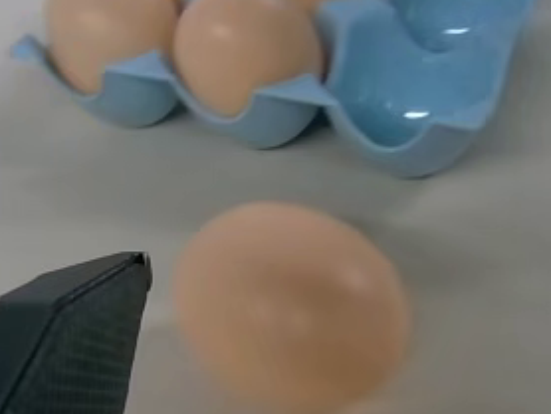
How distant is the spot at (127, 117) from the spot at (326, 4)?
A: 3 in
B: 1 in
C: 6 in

A

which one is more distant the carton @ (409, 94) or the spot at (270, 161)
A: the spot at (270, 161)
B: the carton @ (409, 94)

A

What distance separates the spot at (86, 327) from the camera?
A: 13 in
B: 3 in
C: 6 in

B

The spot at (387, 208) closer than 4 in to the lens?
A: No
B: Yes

A

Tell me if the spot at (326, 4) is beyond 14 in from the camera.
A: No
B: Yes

A

